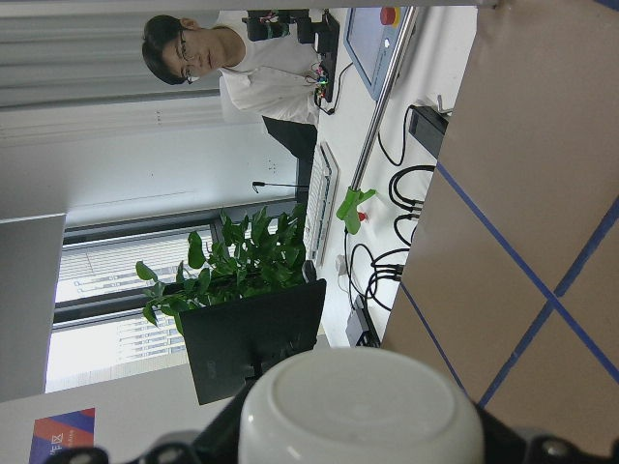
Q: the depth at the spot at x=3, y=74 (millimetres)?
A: 2946 mm
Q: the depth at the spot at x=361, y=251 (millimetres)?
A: 1111 mm
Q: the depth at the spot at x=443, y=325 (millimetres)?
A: 648 mm
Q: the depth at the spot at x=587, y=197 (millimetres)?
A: 386 mm
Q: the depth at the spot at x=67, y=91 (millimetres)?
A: 3128 mm
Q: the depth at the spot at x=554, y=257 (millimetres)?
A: 430 mm
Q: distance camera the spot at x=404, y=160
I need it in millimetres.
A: 830 mm
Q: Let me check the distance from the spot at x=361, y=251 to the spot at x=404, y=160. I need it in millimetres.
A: 338 mm
